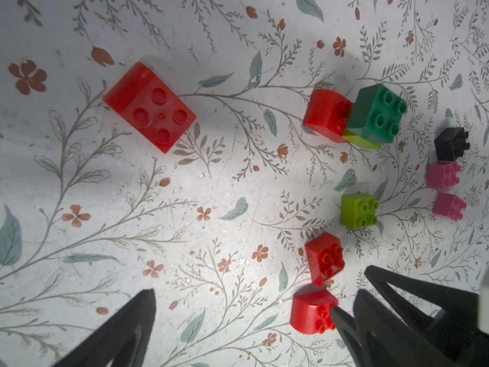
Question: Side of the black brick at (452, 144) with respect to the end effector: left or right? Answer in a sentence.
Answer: To line up with the black brick at (452, 144), the gripper must shift right.

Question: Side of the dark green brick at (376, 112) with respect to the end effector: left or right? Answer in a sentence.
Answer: To line up with the dark green brick at (376, 112), the gripper must shift right.

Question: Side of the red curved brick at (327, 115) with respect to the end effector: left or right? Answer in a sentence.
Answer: To line up with the red curved brick at (327, 115), the gripper must shift right.

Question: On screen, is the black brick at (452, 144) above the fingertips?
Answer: Yes.

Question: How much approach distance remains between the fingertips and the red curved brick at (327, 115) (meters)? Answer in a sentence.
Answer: Looking down the gripper's axis, the fingertips are behind the red curved brick at (327, 115) by 0.125 meters.

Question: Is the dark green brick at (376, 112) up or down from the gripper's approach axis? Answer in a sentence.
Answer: To aim directly at the dark green brick at (376, 112), the end effector must shift, in its own frame, up.

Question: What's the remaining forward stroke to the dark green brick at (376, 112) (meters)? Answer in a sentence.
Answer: In the gripper's forward direction, the gap from the tips to the dark green brick at (376, 112) measures 0.096 meters.

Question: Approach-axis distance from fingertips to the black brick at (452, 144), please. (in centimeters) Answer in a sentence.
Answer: The fingertips would draw level with the black brick at (452, 144) after a forward move of 20.2 centimeters.

